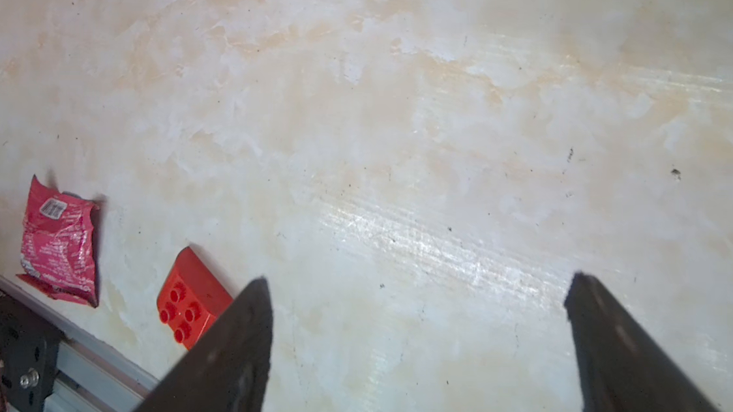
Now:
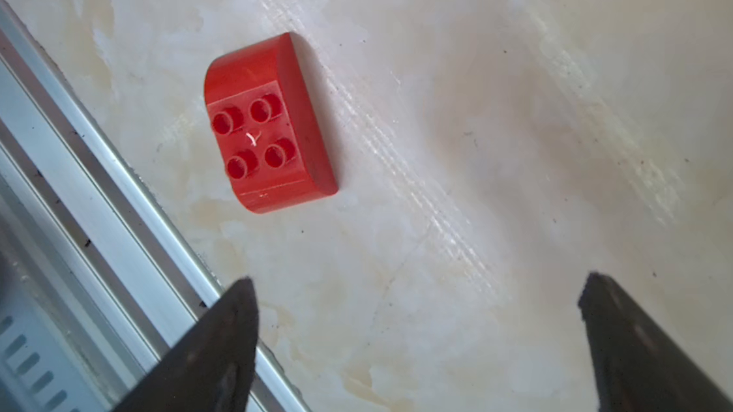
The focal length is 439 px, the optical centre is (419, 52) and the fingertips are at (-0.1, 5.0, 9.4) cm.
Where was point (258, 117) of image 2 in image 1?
[178, 300]
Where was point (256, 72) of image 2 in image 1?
[171, 276]
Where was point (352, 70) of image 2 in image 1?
[219, 242]
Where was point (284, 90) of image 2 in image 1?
[184, 276]
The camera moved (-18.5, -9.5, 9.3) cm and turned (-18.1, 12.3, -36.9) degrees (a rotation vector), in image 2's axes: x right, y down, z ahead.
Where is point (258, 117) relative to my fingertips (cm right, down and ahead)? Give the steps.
In image 1: (178, 300)
Lens distortion: small
Without the rotation = (178, 300) rotated by (18.1, -12.3, 36.9) degrees = (-10, -61)
Parallax in x = -10 − 258 = -268 px
Pixels from centre = -10 − 419 = -429 px
Depth = (focal length × move right − pixels from centre × move ahead) / parallax = (439 × (-18.5) − (-429) × 9.3) / (-268) = (-8121.5 − (-3989.7)) / (-268) = -4131.8 / (-268) = 15.4 cm
Right of the camera ≈ -5.6 cm
Down from the camera ≈ 2.1 cm
Offset = (right, down, depth) − fingertips = (-5.6, 2.1, 15.4) − (-0.1, 5.0, 9.4) = (-5.5, -2.9, 6.0) cm
Between the fingers? no
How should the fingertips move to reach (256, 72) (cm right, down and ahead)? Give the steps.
In image 1: (171, 276)
Lens distortion: small
Without the rotation = (171, 276) rotated by (18.1, -12.3, 36.9) degrees = (-8, -88)
Parallax in x = -8 − 256 = -264 px
Pixels from centre = -8 − 419 = -427 px
Depth = (focal length × move right − pixels from centre × move ahead) / parallax = (439 × (-18.5) − (-427) × 9.3) / (-264) = (-8121.5 − (-3971.1)) / (-264) = -4150.4 / (-264) = 15.7 cm
Right of the camera = (x − centre x) × depth / focal length = (256 − 419) × 15.7 / 439 = -5.8 cm
Down from the camera = (y − centre y) × depth / focal length = (72 − 52) × 15.7 / 439 = 0.7 cm
Offset = (right, down, depth) − fingertips = (-5.8, 0.7, 15.7) − (-0.1, 5.0, 9.4) = (-5.7, -4.3, 6.3) cm
Between the fingers? no
